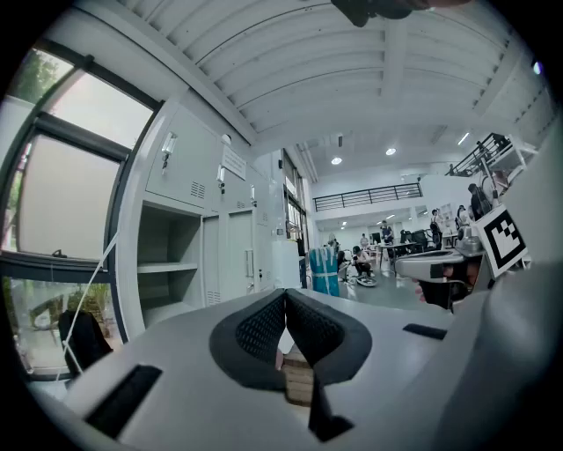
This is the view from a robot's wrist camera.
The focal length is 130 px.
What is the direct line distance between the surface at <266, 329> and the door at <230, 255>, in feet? 1.4
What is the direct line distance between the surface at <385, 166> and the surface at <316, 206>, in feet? 12.6
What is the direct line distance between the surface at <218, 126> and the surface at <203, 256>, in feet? 4.8
